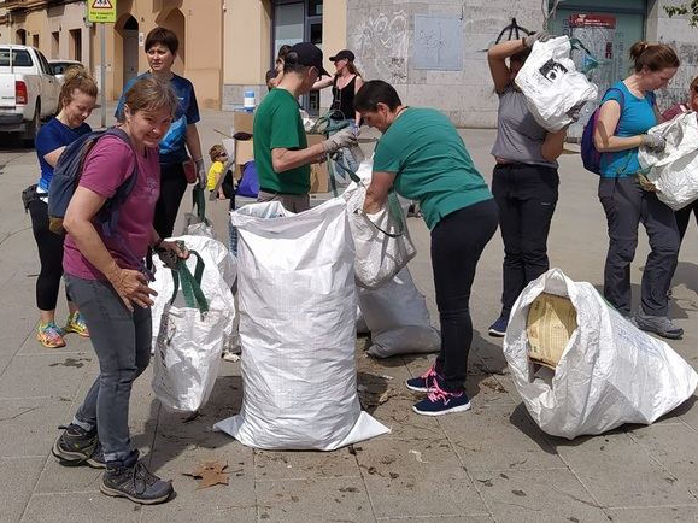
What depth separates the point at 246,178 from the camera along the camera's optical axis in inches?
281

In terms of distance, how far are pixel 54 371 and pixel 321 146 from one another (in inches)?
78.2

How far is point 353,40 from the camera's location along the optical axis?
20.9 m

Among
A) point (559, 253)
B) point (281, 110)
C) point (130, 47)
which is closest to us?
point (281, 110)

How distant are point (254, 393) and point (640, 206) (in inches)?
120

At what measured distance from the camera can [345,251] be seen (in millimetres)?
4114

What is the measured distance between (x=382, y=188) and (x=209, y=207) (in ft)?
20.9

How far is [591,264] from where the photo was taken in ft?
27.2

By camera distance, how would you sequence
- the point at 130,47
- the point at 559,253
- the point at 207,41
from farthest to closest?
the point at 130,47 → the point at 207,41 → the point at 559,253

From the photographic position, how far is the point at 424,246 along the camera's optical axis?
9.07m

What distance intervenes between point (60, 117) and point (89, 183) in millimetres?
2179

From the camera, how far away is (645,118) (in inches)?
231

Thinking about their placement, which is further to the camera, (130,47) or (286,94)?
(130,47)

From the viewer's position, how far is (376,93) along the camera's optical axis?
4.50 meters

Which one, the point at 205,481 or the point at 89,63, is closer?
the point at 205,481

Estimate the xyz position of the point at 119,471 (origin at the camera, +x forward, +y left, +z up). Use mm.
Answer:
(3711, 898, -825)

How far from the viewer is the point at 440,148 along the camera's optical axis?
4438mm

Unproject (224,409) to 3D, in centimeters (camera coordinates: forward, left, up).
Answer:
(474, 62, -74)

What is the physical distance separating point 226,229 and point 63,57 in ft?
96.2

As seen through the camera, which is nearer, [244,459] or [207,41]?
[244,459]

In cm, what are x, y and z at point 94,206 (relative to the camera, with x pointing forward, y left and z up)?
(339, 91, 20)

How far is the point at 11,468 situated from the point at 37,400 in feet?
2.80

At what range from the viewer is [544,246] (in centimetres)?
572
